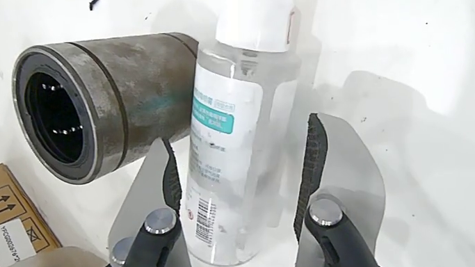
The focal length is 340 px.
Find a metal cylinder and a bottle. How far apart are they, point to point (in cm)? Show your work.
Metal cylinder: at (91, 103), depth ≈ 10.9 cm
Bottle: at (246, 75), depth ≈ 11.1 cm
Gap in the image plane ≈ 5.1 cm
Depth gap = 11.1 - 10.9 = 0.2 cm
Straight-line distance = √(gap in the image plane² + depth gap²) = √(5.1² + 0.2²) = 5.1 cm
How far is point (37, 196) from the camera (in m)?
0.302
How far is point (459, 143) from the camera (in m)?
0.120
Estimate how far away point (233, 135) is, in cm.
11.9
